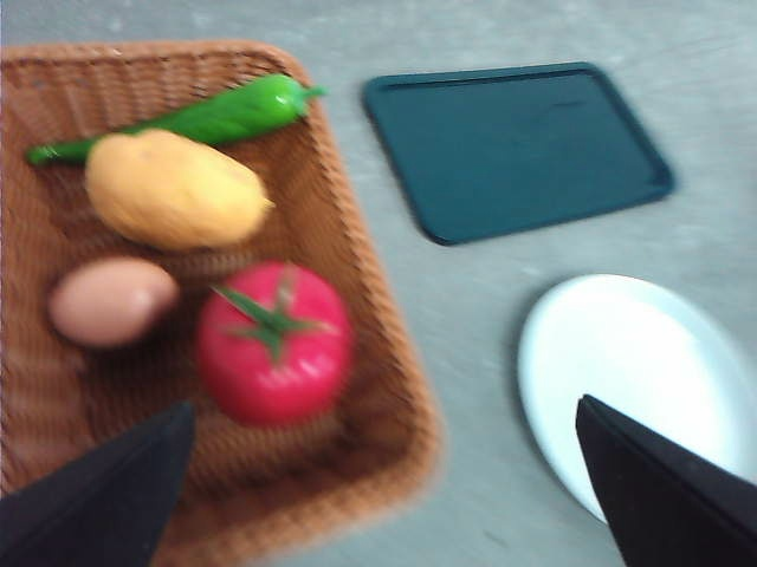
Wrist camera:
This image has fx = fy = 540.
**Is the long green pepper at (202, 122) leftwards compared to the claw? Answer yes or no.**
Yes.

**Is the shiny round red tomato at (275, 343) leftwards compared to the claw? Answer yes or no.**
Yes.

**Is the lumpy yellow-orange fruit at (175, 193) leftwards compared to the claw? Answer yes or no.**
Yes.

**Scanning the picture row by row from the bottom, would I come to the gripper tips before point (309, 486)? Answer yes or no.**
No.

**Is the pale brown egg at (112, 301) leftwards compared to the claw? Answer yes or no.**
Yes.

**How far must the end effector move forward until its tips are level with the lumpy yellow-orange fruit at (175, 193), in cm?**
Roughly 17.9 cm.

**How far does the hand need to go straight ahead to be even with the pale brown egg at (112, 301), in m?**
Roughly 0.146 m.

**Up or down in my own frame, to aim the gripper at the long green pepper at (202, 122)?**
Up.

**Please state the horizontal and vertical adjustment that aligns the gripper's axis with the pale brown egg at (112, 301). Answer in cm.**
Left by 13.9 cm / down by 3.3 cm.

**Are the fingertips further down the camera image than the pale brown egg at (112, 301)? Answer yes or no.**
Yes.

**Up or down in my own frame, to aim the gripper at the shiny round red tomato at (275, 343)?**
Down.

